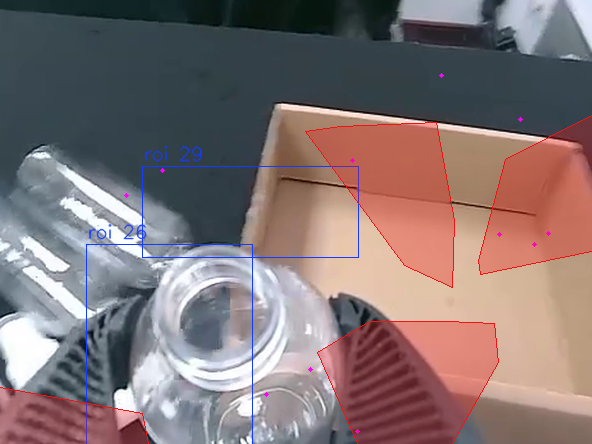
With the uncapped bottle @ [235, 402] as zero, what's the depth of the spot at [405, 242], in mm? 197 mm.
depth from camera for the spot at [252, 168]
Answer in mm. 331 mm.
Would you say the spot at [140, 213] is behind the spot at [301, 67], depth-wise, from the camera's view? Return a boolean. False
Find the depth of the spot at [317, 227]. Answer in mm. 308 mm.
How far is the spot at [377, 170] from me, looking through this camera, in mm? 315 mm.
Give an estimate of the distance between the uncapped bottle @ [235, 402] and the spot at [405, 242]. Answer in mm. 210 mm.
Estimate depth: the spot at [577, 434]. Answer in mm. 211 mm.
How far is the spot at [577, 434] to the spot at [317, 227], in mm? 148 mm.
